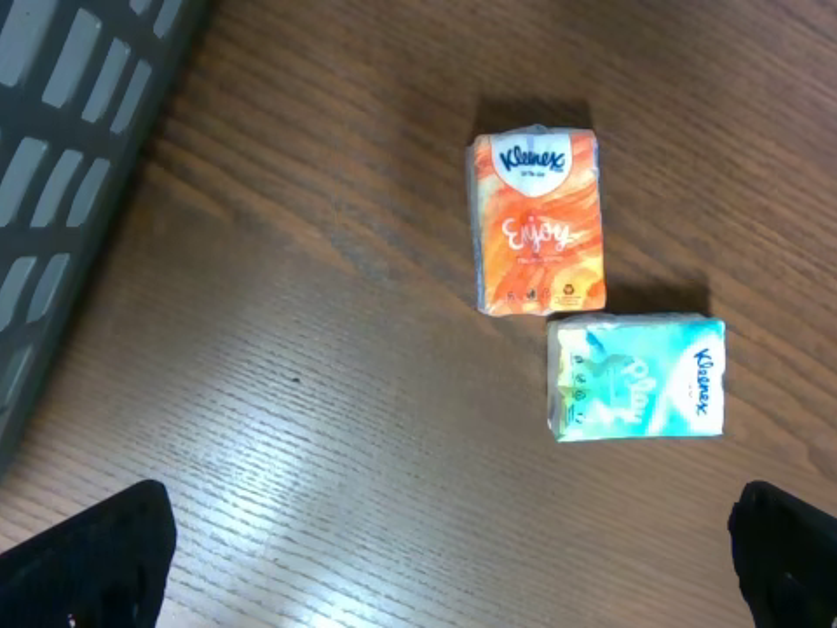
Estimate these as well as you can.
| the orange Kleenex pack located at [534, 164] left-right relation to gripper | Right |
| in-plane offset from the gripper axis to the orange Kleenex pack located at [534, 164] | Right by 3.6 cm, up by 2.6 cm |
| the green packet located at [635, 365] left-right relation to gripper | Right |
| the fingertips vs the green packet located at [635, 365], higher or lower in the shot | Lower |
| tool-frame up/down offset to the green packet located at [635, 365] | Down by 5.1 cm |
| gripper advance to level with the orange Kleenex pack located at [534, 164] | 16.2 cm |
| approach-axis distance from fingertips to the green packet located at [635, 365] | 13.3 cm |
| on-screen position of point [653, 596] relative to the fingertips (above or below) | Below |
